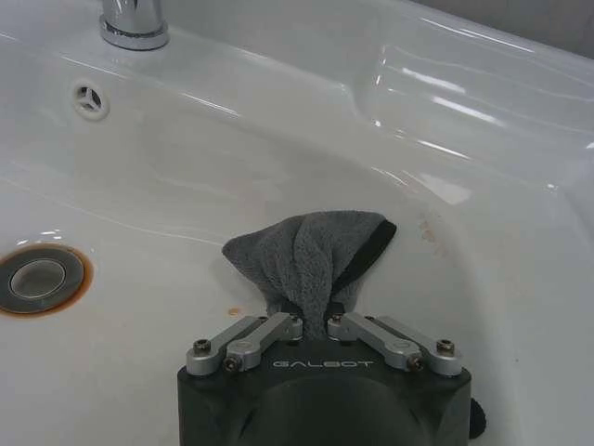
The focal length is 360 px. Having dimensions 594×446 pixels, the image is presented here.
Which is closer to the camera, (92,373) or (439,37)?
(92,373)

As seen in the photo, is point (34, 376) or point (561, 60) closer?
point (34, 376)

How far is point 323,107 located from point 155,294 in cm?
18.4

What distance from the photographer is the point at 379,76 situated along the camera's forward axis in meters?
0.282

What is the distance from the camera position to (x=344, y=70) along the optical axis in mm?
292

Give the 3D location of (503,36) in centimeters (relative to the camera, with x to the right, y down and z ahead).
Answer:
(15.9, -14.2, 26.6)

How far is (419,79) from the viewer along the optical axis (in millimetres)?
279

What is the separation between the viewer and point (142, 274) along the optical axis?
26.8 centimetres

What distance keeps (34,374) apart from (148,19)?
0.840 ft

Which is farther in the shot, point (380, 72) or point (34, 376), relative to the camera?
point (380, 72)

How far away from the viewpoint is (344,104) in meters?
0.280

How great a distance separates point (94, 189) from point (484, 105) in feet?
1.044

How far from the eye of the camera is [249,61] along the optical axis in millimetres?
287

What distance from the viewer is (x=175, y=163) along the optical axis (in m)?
0.269

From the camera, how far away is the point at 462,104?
0.283 metres

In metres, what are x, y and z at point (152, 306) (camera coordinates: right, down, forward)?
(-0.097, 0.056, 0.253)

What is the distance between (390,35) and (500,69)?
88 millimetres
